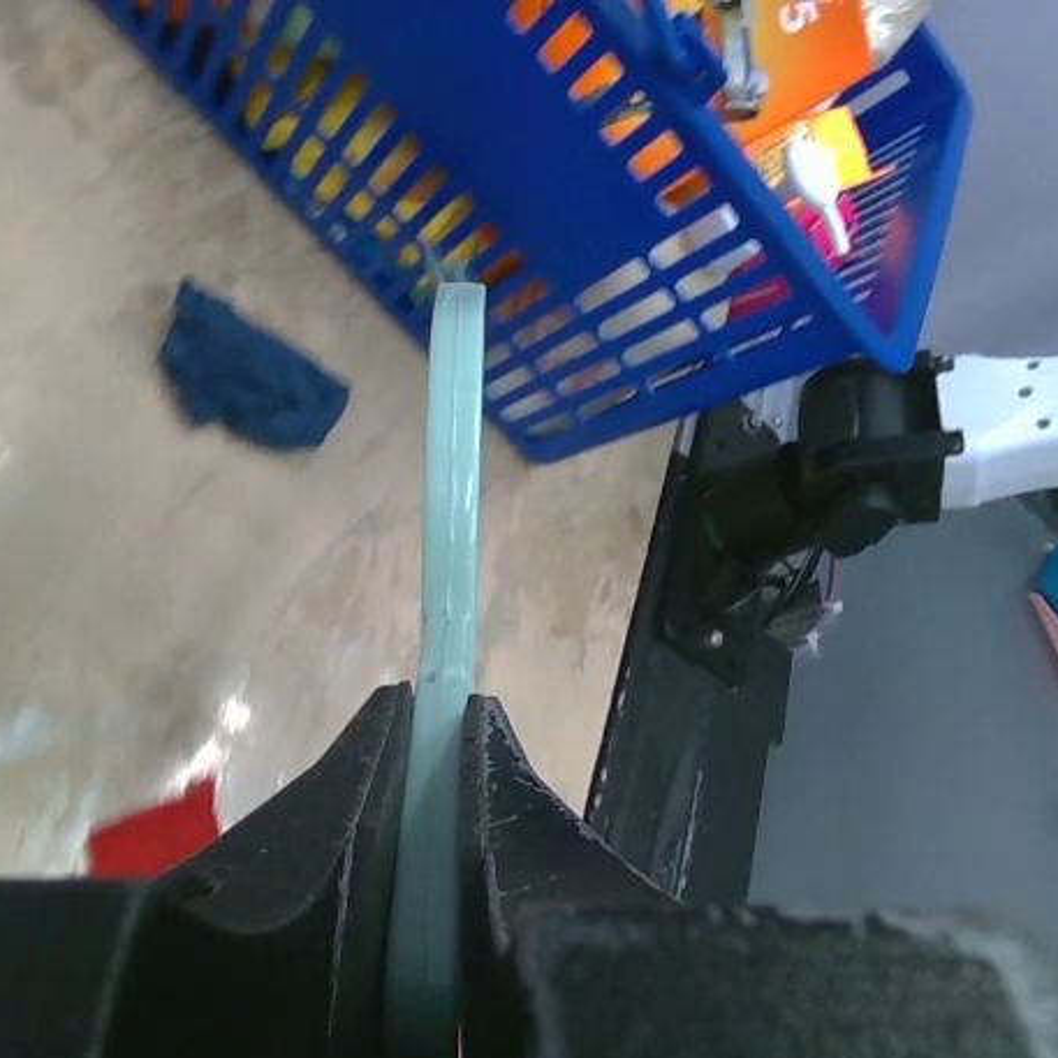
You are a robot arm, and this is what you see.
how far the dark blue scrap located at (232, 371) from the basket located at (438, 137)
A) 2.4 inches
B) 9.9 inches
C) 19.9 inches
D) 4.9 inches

D

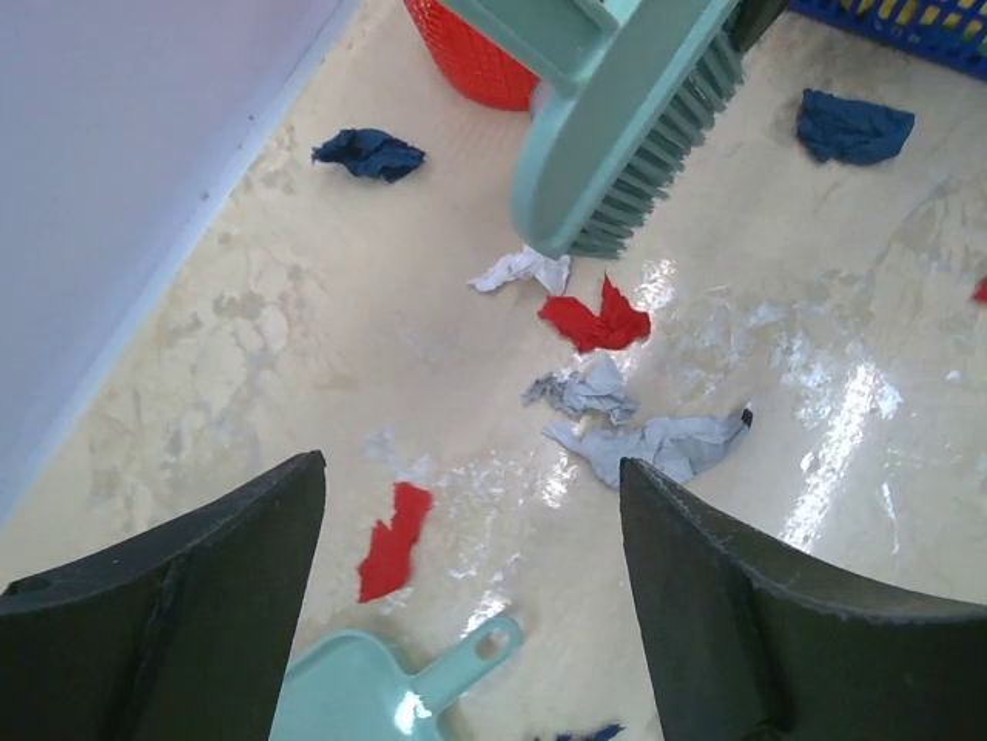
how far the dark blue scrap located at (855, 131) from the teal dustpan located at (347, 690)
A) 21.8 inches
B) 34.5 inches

A

